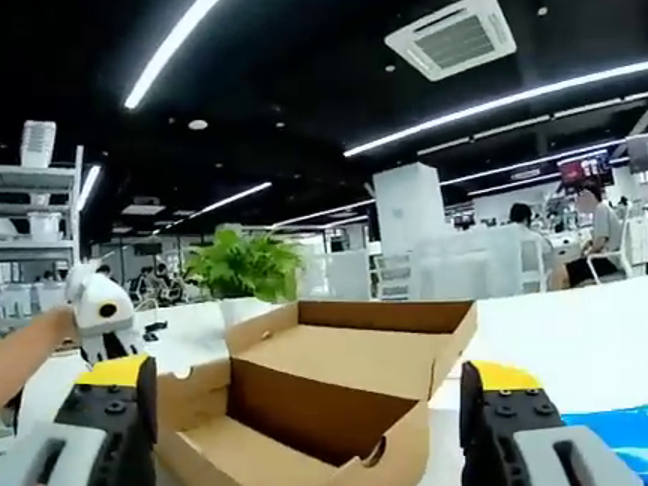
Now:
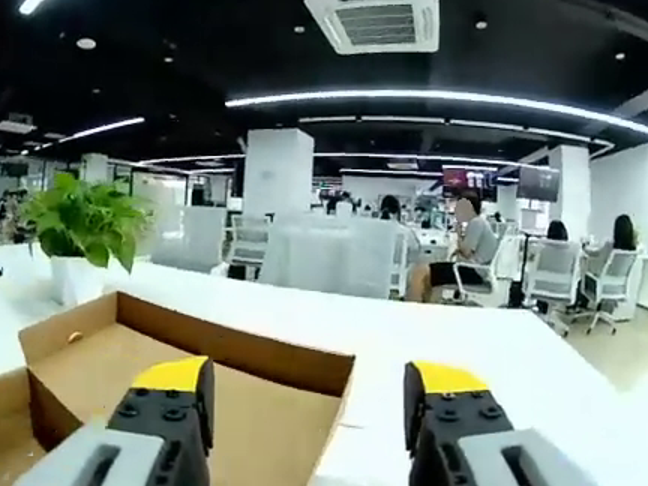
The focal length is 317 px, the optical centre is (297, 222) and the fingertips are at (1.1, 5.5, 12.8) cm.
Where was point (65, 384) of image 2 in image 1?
[266, 359]
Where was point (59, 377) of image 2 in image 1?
[260, 357]
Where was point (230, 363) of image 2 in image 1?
[385, 328]
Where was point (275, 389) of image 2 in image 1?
[416, 336]
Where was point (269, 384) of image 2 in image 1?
[412, 334]
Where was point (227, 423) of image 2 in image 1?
[383, 357]
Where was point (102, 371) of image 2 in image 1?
[295, 350]
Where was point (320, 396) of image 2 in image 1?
[446, 335]
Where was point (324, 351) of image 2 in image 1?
[446, 302]
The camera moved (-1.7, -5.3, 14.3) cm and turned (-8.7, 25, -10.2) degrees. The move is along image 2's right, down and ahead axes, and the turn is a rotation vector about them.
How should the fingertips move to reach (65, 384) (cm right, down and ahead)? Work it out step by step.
In image 1: (266, 359)
Lens distortion: too large to triangulate
Depth by eye ≈ 20.4 cm
Right of the camera ≈ -21.5 cm
Down from the camera ≈ 15.1 cm
Offset = (right, down, depth) − fingertips = (-21.5, 15.1, 20.4) − (1.1, 5.5, 12.8) = (-22.6, 9.6, 7.6) cm
Would closing now pinch that exact spot? no
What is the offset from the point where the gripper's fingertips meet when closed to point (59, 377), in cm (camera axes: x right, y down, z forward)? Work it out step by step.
In image 1: (260, 357)
Lens distortion: too large to triangulate
Depth by eye ≈ 21.0 cm
Right of the camera ≈ -22.8 cm
Down from the camera ≈ 14.8 cm
Offset = (right, down, depth) − fingertips = (-22.8, 14.8, 21.0) − (1.1, 5.5, 12.8) = (-23.9, 9.3, 8.2) cm
Would closing now pinch that exact spot? no
